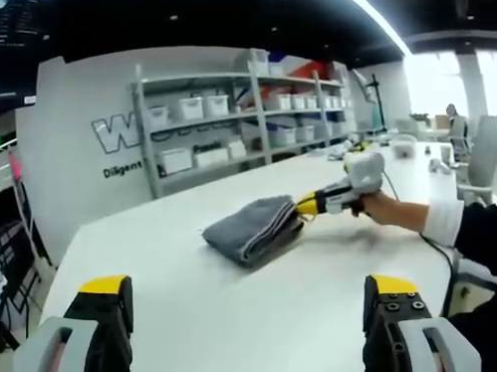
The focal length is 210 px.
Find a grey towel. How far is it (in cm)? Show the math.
Pixel: (244, 236)
Endpoints: (221, 252), (294, 211)
Apparent size = √((294 − 221)² + (252 − 211)²) = 84 px
Physical size ≈ 17.4 cm
Distance = focal length × physical size ÷ apparent size = 210 × 17.4 ÷ 84 = 43.5 cm
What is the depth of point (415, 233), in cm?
33.0
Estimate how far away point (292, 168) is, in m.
1.241
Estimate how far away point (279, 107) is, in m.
3.033
